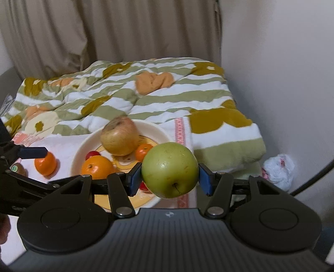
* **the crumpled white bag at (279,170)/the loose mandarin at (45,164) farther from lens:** crumpled white bag
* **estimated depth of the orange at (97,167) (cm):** 21.6
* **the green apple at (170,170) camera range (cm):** 11.3
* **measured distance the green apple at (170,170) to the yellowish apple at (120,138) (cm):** 15.8
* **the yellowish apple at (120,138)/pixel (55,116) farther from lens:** pixel (55,116)
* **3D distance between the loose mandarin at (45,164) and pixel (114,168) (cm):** 17.3
